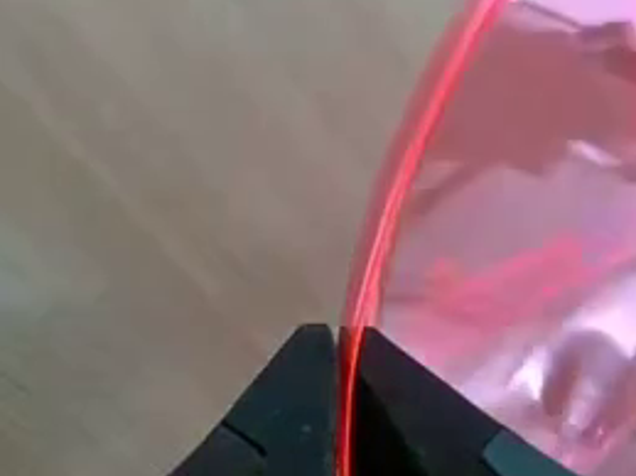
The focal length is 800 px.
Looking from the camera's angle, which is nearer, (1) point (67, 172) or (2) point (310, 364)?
(2) point (310, 364)

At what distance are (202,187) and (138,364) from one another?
0.104 ft

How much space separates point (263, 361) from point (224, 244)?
23 millimetres

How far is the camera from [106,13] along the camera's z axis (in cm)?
12.3

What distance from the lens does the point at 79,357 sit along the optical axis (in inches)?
4.64

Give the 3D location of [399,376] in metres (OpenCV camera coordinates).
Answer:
(0.009, 0.015, 0.087)

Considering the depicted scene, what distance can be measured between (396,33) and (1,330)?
0.106 meters

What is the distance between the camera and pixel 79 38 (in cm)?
12.0

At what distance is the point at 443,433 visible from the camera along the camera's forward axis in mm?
74

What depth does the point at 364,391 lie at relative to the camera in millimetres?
85

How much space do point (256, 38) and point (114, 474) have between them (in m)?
0.080

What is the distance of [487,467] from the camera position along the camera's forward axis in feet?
0.221

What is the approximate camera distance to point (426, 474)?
0.067 meters

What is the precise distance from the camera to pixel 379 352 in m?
0.095

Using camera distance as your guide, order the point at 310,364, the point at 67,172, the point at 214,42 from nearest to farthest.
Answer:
1. the point at 310,364
2. the point at 67,172
3. the point at 214,42

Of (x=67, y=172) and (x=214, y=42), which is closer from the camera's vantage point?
(x=67, y=172)

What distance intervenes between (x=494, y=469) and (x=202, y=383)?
75 mm

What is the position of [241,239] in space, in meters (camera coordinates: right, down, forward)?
(-0.014, 0.000, 0.141)

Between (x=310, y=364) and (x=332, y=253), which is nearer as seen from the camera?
(x=310, y=364)

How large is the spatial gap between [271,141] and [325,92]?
0.018 meters

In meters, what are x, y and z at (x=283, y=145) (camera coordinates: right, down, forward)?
(-0.007, -0.017, 0.149)

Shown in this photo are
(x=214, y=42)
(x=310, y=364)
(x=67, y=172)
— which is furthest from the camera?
(x=214, y=42)

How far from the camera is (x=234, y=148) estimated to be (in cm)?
14.1
